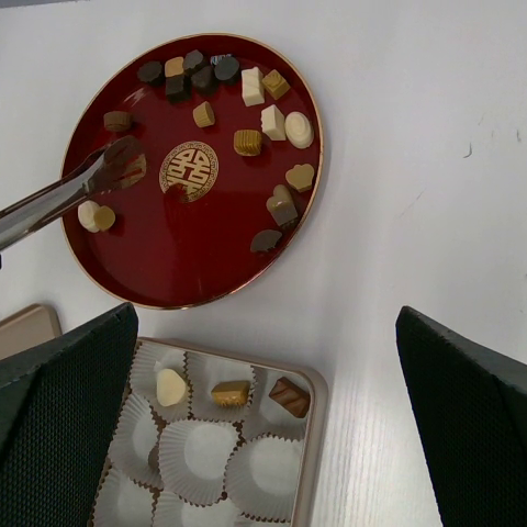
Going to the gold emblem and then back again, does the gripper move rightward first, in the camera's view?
No
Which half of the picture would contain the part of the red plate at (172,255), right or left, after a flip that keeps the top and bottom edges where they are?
Right
